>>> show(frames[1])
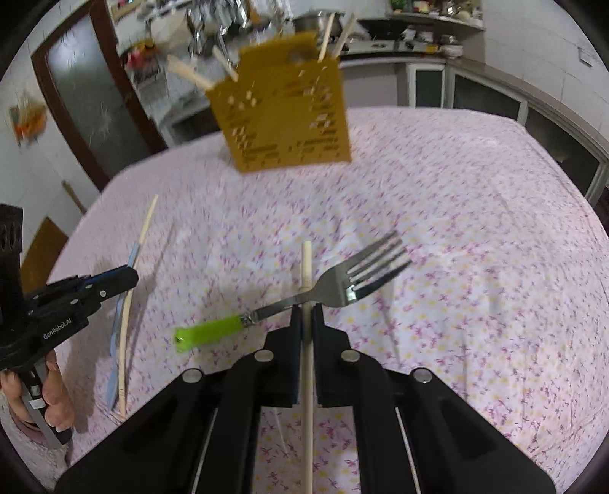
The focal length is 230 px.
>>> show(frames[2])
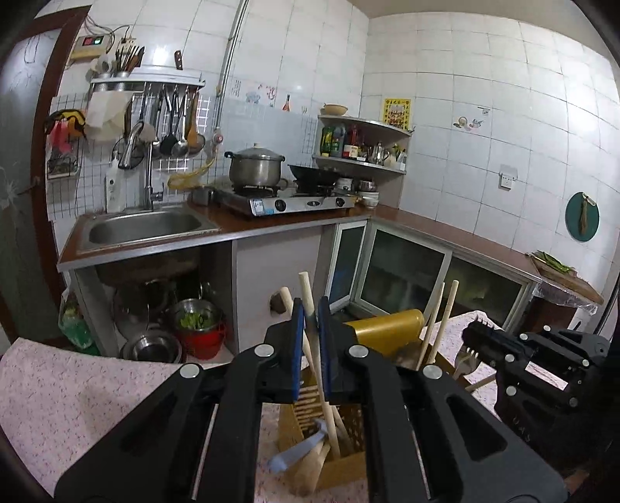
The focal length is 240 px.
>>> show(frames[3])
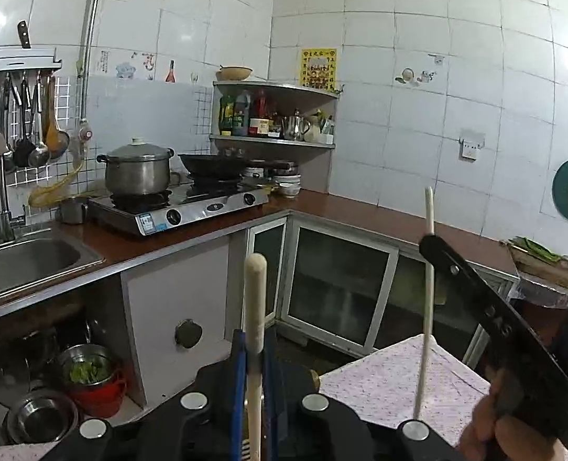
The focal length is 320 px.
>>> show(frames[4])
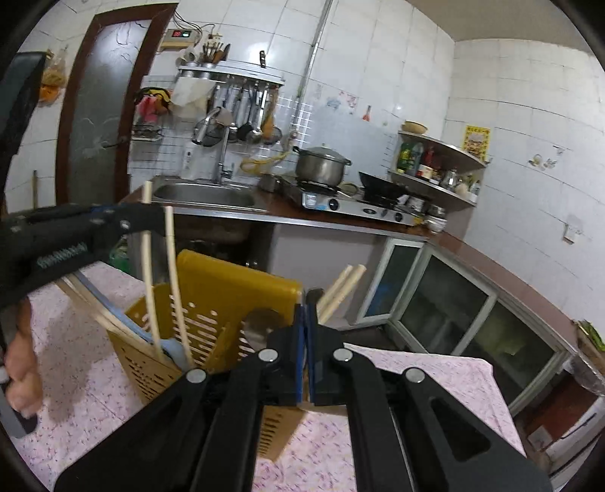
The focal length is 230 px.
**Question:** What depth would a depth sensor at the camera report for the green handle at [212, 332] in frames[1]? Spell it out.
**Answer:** sixteen centimetres

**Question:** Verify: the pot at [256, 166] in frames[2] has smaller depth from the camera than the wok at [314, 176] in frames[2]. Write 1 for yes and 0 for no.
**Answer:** 1

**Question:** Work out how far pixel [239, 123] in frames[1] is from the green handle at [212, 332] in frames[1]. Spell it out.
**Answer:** twenty-three centimetres

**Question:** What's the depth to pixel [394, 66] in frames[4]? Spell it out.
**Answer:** one hundred twenty-five centimetres

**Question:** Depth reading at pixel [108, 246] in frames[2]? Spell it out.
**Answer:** fifty-two centimetres

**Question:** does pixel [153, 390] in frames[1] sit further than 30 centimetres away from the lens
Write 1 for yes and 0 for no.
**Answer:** 0

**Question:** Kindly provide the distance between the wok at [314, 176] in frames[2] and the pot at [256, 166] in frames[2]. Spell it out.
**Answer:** forty centimetres

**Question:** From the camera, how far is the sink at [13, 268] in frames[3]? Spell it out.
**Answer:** seventy-one centimetres

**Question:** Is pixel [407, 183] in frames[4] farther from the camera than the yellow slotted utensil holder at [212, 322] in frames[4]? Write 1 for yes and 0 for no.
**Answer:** 1

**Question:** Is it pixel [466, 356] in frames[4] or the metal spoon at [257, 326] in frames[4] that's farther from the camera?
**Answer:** pixel [466, 356] in frames[4]

